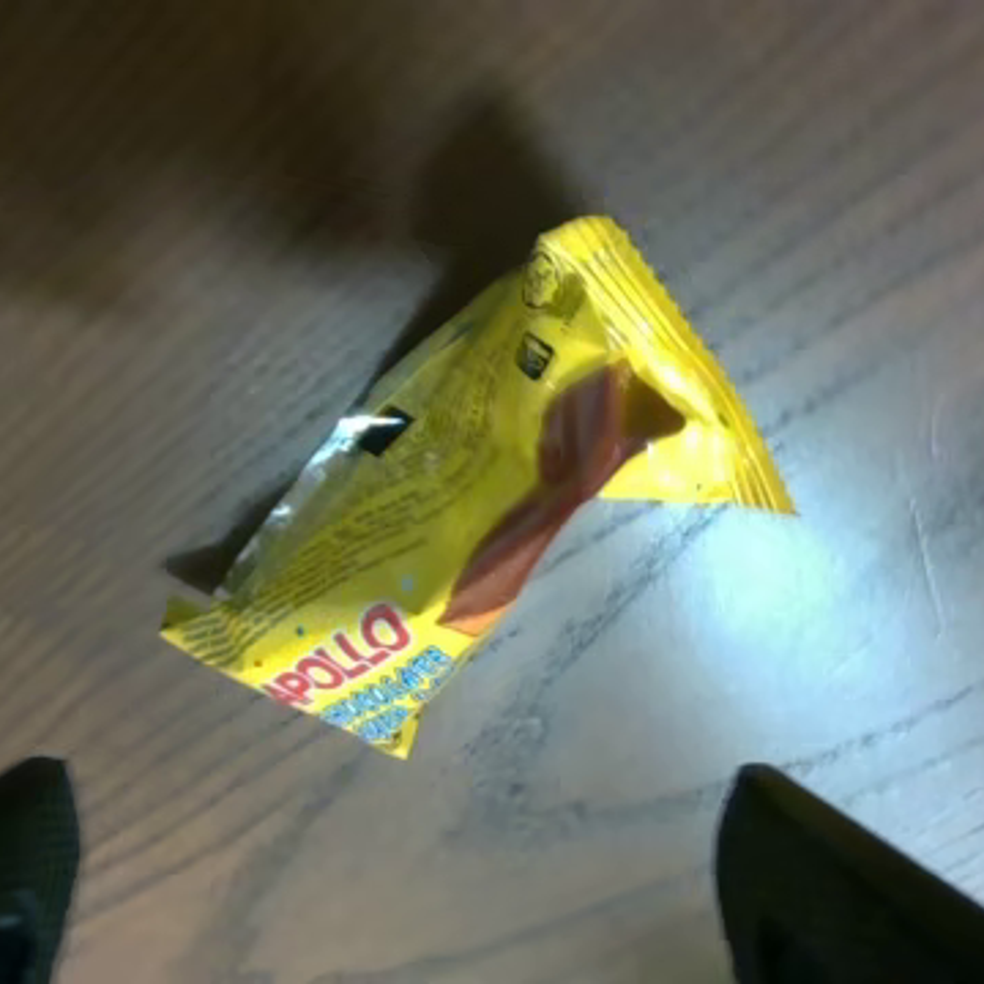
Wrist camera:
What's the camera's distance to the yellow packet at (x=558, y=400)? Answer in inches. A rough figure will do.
Somewhere near 5 inches.
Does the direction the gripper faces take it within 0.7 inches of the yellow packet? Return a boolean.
False
